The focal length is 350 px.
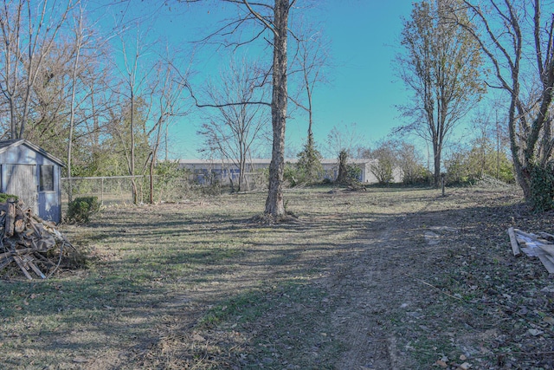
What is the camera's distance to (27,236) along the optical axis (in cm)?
589

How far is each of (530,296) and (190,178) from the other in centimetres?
2225

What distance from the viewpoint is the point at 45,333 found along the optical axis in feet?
11.6

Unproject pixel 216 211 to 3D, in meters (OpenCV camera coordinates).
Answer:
(-2.42, 1.08, 14.22)

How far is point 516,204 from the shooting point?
11.7 m

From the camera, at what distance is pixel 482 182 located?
2345 cm

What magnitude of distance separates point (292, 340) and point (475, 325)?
6.08ft

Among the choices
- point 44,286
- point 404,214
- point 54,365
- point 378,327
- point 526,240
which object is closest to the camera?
point 54,365

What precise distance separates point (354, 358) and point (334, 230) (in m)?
6.71

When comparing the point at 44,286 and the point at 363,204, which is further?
the point at 363,204

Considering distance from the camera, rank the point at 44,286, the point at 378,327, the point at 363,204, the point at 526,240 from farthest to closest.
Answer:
the point at 363,204 → the point at 526,240 → the point at 44,286 → the point at 378,327

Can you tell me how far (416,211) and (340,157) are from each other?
1627 centimetres

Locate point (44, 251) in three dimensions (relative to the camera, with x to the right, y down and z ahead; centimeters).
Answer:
(-385, 110, 586)

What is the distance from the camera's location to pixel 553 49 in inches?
397

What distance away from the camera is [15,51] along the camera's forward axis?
14.7m

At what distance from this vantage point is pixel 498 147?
82.2 ft

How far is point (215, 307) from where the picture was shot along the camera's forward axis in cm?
424

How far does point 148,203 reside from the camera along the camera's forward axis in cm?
1789

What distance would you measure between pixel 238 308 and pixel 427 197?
17.4 meters

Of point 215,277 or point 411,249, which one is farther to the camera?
point 411,249

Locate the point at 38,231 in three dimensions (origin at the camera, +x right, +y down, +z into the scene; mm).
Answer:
(-4078, 799, 6051)

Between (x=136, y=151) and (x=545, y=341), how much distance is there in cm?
2309

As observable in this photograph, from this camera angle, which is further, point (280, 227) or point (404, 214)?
point (404, 214)
